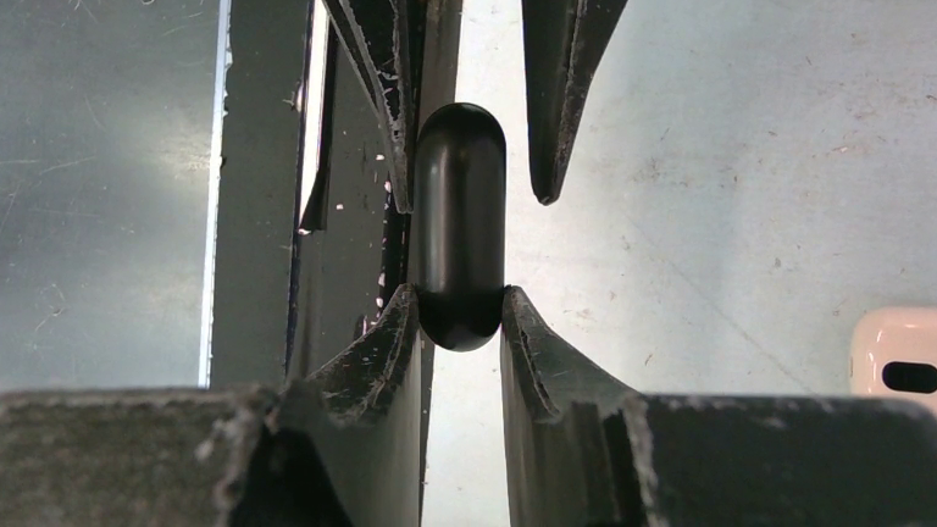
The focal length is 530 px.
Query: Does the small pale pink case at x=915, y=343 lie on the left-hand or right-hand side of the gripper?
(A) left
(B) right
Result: B
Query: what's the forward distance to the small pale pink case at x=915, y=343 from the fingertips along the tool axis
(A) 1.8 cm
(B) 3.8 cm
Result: A
